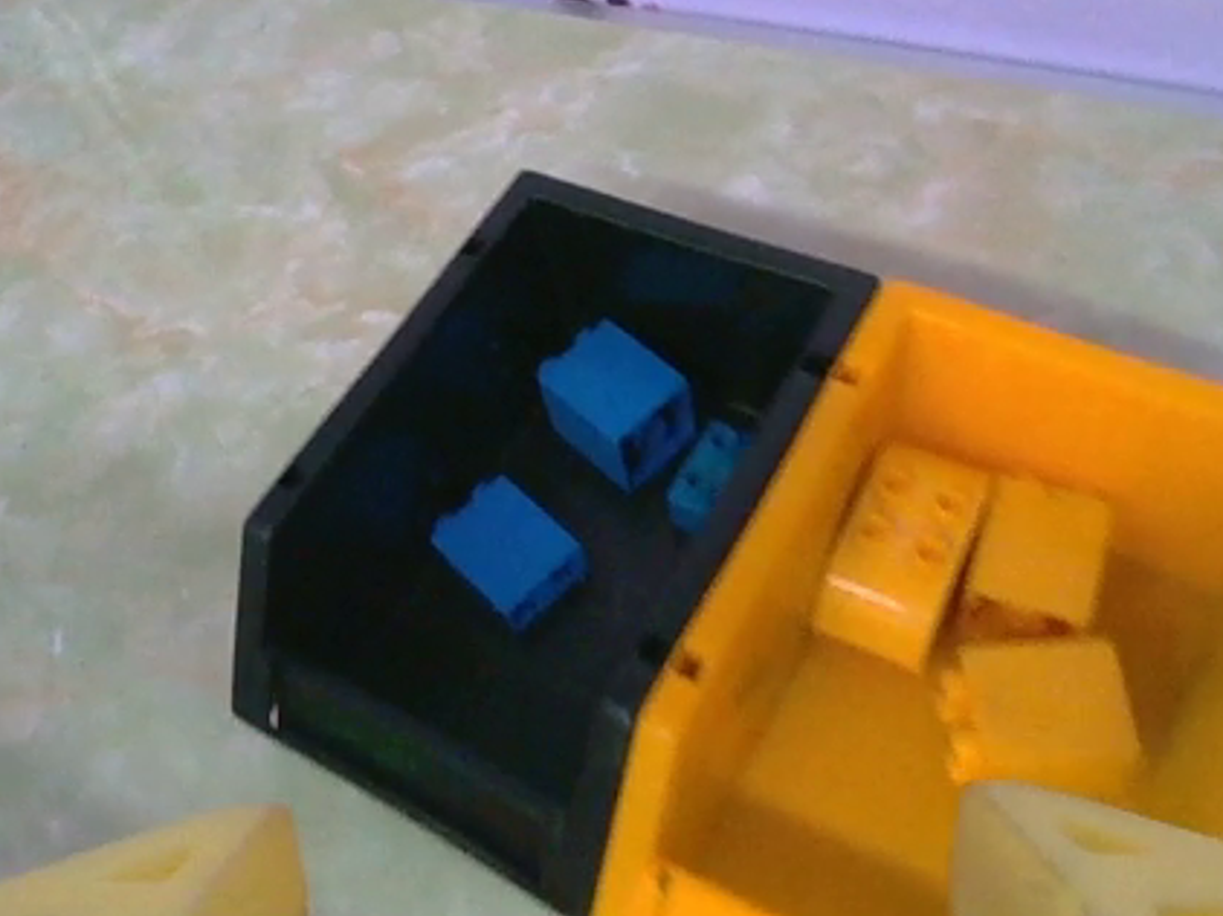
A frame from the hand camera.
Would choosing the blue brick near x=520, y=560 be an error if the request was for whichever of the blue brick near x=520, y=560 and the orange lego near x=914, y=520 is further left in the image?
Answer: No.
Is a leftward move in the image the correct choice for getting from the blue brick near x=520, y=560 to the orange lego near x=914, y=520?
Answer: No.
